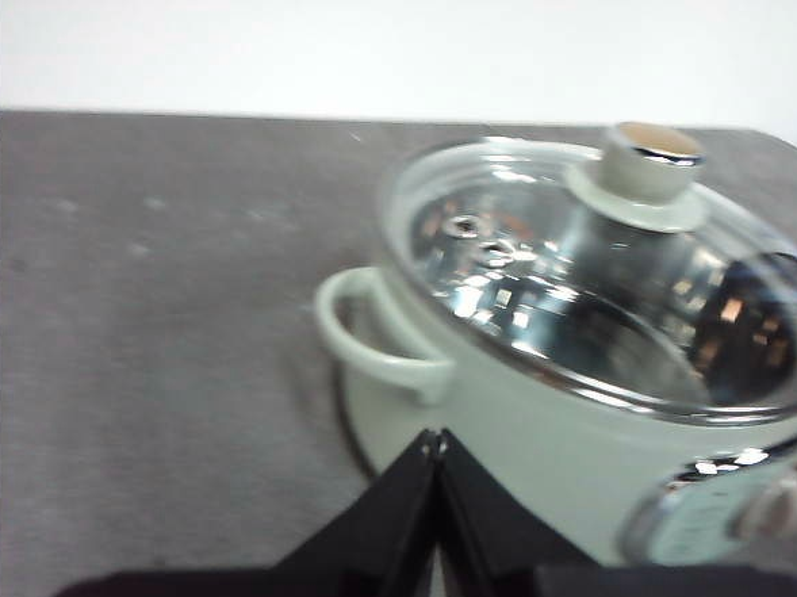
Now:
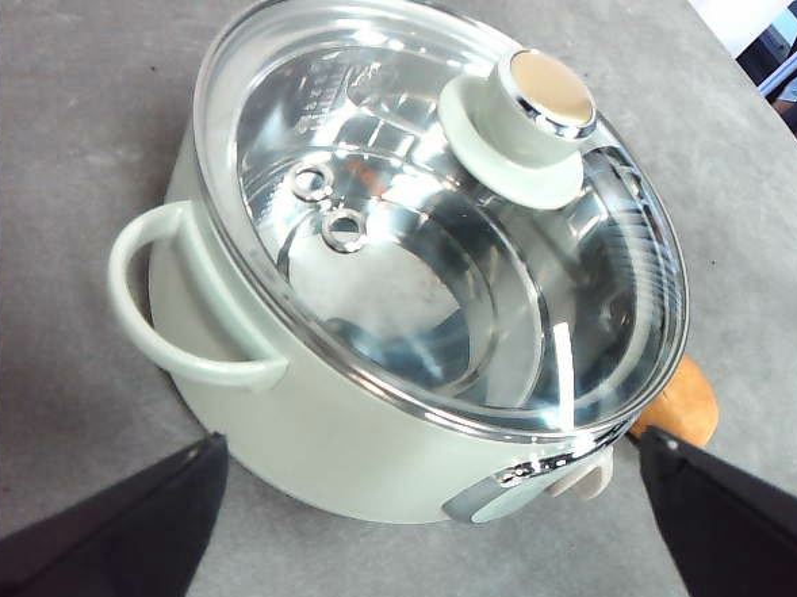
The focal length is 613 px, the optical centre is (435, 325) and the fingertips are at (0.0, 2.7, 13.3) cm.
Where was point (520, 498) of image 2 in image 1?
[701, 536]
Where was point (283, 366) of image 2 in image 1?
[449, 368]
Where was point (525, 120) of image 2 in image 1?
[642, 160]
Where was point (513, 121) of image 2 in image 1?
[632, 164]
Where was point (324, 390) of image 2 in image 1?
[487, 386]
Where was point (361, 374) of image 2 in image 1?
[519, 359]
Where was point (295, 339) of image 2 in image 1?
[458, 339]
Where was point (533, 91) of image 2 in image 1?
[645, 141]
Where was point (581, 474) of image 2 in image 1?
[767, 503]
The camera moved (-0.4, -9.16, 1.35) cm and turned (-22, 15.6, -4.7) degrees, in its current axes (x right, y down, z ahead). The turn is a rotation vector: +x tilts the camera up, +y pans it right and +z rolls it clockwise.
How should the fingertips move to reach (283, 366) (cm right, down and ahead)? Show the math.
In image 1: (449, 368)
Lens distortion: small
With the camera's turn undone = (449, 368) rotated by (22, -15.6, 4.7) degrees = (280, 116)
Parallax in y = 116 - 366 = -250 px
Pixels from centre = 116 - 325 = -209 px
Depth = (focal length * move down - pixels from centre * move ahead) / parallax = (613 * (-9.16) - (-209) * 1.35) / (-250) = (-5615.08 - (-282.15)) / (-250) = -5332.93 / (-250) = 21.3 cm
Right of the camera = (x - centre x) * depth / focal length = (283 - 435) * 21.3 / 613 = -5.3 cm
Down from the camera = (y - centre y) * depth / focal length = (366 - 325) * 21.3 / 613 = 1.4 cm
From the fingertips = (right, down, depth) - fingertips = (-5.3, 1.4, 21.3) - (0.0, 2.7, 13.3) = (-5.3, -1.3, 8.0) cm
Would closing now pinch that exact spot? no
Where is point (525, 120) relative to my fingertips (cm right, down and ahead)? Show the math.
In image 1: (642, 160)
Lens distortion: small
With the camera's turn undone = (642, 160) rotated by (22, -15.6, 4.7) degrees = (513, -103)
Parallax in y = -103 - 120 = -223 px
Pixels from centre = -103 - 325 = -428 px
Depth = (focal length * move down - pixels from centre * move ahead) / parallax = (613 * (-9.16) - (-428) * 1.35) / (-223) = (-5615.08 - (-577.8)) / (-223) = -5037.28 / (-223) = 22.6 cm
Right of the camera = (x - centre x) * depth / focal length = (525 - 435) * 22.6 / 613 = 3.3 cm
Down from the camera = (y - centre y) * depth / focal length = (120 - 325) * 22.6 / 613 = -7.6 cm
From the fingertips = (right, down, depth) - fingertips = (3.3, -7.6, 22.6) - (0.0, 2.7, 13.3) = (3.3, -10.3, 9.3) cm
Would closing now pinch that exact spot? no
